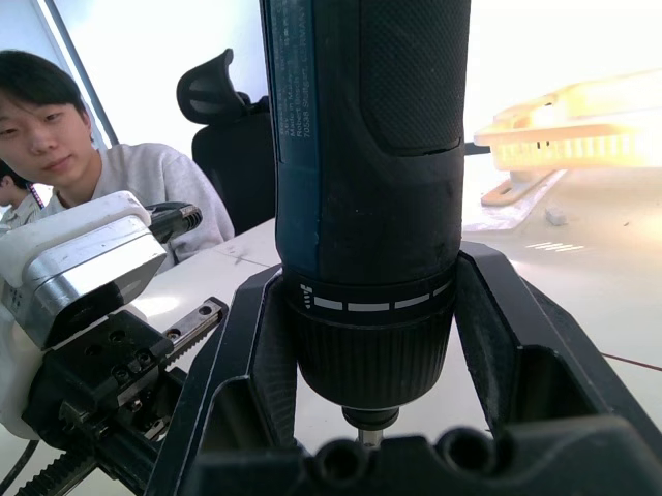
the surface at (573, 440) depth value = 2 inches
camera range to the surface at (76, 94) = 32 inches
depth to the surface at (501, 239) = 16 inches
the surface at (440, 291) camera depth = 3 inches
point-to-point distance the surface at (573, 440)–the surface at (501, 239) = 15 inches
